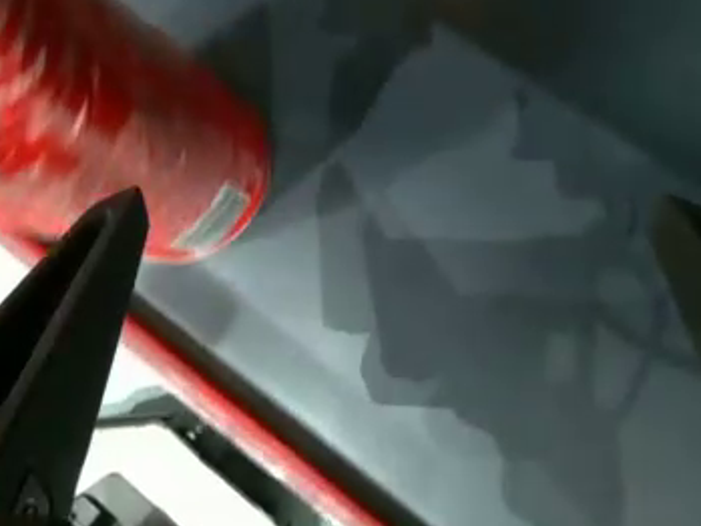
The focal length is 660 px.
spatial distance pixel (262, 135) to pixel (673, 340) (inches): 6.3
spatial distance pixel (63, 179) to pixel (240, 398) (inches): 4.7
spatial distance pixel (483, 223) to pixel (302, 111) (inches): 3.1
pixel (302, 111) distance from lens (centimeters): 24.2
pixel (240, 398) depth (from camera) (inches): 9.4
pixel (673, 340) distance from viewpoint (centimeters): 22.4
